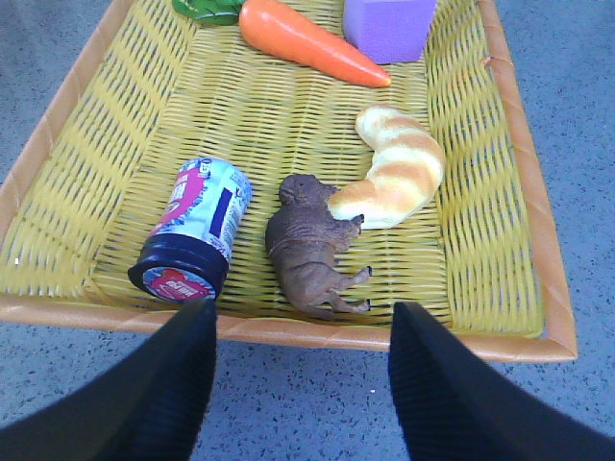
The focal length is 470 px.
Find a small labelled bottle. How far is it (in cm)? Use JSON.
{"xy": [183, 264], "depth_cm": 24.2}
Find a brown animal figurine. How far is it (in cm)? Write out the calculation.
Location: (304, 237)
Edge pixels: (305, 175), (328, 318)
Size in pixels = sqrt((328 - 305)^2 + (318 - 175)^2) = 145 px
Real size ≈ 9.1 cm
Distance from the camera = focal length * real size / size in pixels = 470 * 9.1 / 145 = 29.5 cm
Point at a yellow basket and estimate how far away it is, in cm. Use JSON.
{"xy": [163, 90], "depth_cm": 37.6}
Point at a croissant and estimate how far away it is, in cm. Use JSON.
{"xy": [405, 177], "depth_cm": 30.4}
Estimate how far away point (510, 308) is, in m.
0.25
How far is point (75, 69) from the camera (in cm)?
29.0
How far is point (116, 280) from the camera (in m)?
0.28
